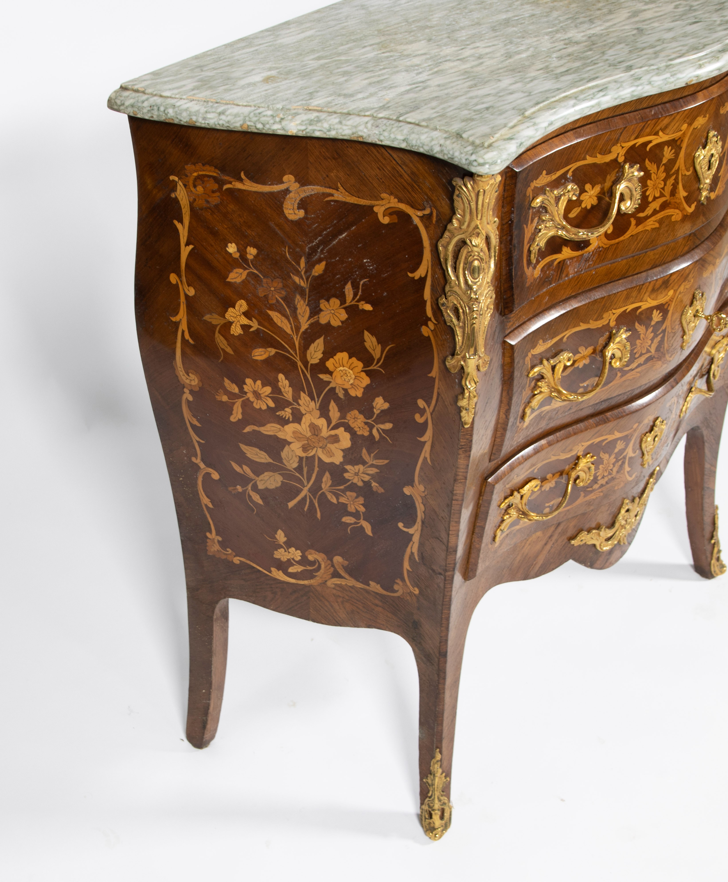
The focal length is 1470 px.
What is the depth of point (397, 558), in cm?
144.3
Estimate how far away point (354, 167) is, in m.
1.234
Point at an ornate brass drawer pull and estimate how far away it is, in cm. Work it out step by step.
Pixel: (572, 192)
Edges: (535, 230), (640, 183)
Size in the image = √((640 − 535)² + (230 − 183)²) = 115 px
Real size ≈ 9.9 cm
Depth = focal length × real size ÷ size in the image = 1470 × 9.9 ÷ 115 = 126.5 cm
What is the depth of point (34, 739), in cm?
173.6
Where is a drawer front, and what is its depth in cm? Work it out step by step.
Pixel: (592, 475)
Edges: (467, 575), (726, 351)
Size in the image = √((726 − 467)² + (575 − 351)²) = 342 px
Real size ≈ 35.6 cm
Depth = focal length × real size ÷ size in the image = 1470 × 35.6 ÷ 342 = 153.0 cm
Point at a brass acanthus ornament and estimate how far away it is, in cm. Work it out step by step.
Pixel: (469, 280)
Edges: (464, 425), (475, 175)
Size in the image = √((475 − 464)² + (425 − 175)²) = 250 px
Real size ≈ 20.7 cm
Depth = focal length × real size ÷ size in the image = 1470 × 20.7 ÷ 250 = 121.7 cm
